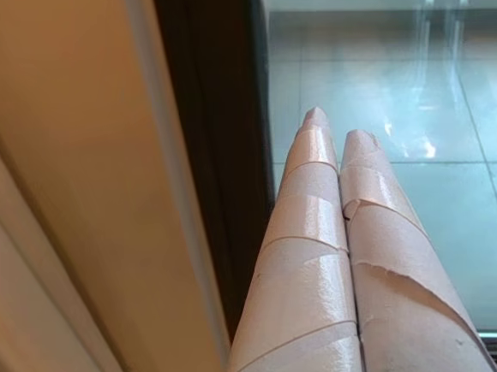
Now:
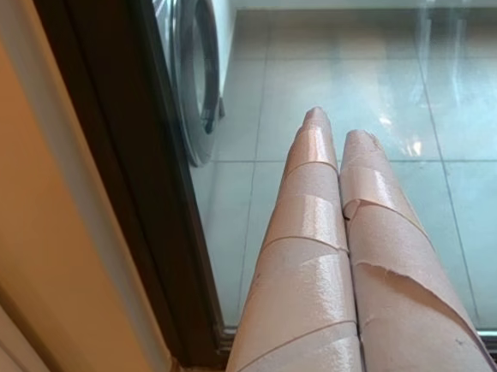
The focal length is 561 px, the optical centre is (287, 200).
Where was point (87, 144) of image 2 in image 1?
[182, 146]
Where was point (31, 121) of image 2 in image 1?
[147, 123]
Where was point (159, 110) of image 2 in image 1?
[262, 112]
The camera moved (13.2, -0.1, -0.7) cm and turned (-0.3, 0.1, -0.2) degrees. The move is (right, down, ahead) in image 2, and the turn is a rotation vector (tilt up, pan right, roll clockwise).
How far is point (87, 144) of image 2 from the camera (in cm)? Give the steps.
In image 1: (182, 146)
Lens distortion: small
With the camera's turn undone = (182, 146) rotated by (0.3, -0.1, 0.2) degrees = (181, 143)
Shift in x = 181 − 87 = 94 px
Pixels from centre = 181 − 287 = -106 px
Depth = (focal length × move right − pixels from centre × move ahead) / shift = (561 × 13.2 − (-106) × (-0.7)) / 94 = (7405.2 − 74.2) / 94 = 7331 / 94 = 78.0 cm
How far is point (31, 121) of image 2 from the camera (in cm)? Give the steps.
In image 1: (147, 123)
Lens distortion: small
With the camera's turn undone = (147, 123) rotated by (0.3, -0.1, 0.2) degrees = (146, 119)
Shift in x = 146 − 31 = 115 px
Pixels from centre = 146 − 287 = -141 px
Depth = (focal length × move right − pixels from centre × move ahead) / shift = (561 × 13.2 − (-141) × (-0.7)) / 115 = (7405.2 − 98.7) / 115 = 7306.5 / 115 = 63.5 cm
